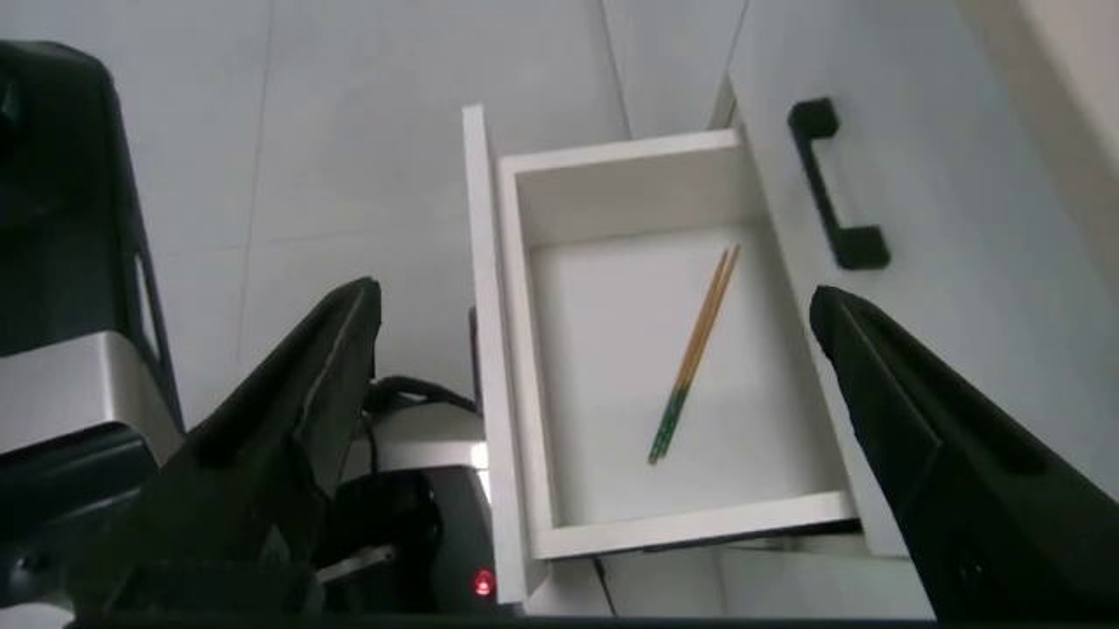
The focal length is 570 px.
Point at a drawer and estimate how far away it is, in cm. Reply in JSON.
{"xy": [607, 221], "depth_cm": 54.2}
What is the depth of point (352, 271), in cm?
102.5
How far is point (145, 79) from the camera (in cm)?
122.8
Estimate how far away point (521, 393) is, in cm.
40.9
